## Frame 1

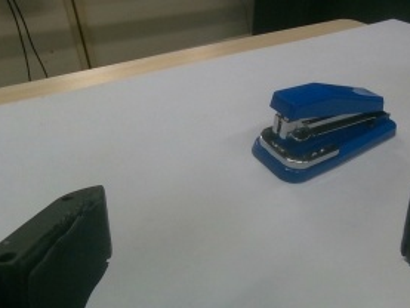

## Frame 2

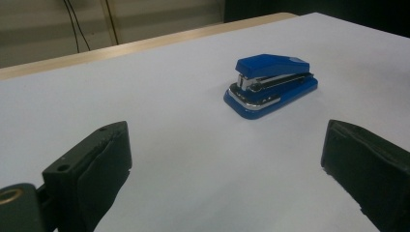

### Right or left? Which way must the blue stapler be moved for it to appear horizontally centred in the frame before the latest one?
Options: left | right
left

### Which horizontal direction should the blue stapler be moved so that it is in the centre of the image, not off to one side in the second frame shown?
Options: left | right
left

